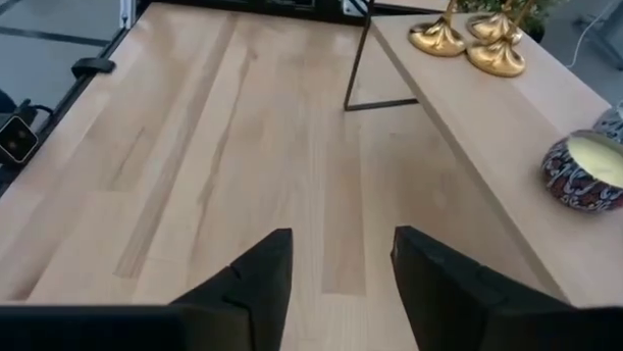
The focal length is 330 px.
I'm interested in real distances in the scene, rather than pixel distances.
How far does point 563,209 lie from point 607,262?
0.043 m

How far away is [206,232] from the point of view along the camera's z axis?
0.368 m

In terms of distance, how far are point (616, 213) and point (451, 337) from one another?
0.271 metres

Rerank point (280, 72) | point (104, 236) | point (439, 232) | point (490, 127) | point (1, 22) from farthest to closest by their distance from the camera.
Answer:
point (1, 22)
point (280, 72)
point (439, 232)
point (104, 236)
point (490, 127)

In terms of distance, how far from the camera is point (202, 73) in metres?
0.545

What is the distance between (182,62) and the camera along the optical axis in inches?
22.02

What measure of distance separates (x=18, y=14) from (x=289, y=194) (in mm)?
2708

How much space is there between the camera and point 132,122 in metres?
0.462

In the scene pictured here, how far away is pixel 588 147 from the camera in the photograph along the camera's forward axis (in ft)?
0.801

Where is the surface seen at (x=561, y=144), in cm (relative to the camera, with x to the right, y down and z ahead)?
(18.8, -2.3, 24.9)

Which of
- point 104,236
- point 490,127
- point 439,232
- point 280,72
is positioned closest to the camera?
point 490,127

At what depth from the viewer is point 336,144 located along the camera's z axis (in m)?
0.473

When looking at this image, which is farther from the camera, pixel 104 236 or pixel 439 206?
pixel 439 206

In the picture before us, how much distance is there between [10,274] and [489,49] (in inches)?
21.47

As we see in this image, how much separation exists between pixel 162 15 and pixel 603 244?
0.740m

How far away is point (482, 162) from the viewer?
27.3 cm

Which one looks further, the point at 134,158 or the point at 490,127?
the point at 134,158

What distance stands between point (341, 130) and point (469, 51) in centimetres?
19.3

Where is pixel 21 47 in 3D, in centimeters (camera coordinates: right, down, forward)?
(-168.2, -74.3, 191.7)

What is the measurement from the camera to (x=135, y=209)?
1.236 feet

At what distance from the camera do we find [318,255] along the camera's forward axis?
0.364m

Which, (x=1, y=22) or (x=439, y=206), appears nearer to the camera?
(x=439, y=206)

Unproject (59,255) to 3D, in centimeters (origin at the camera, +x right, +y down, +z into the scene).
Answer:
(-25.9, 8.2, 33.5)
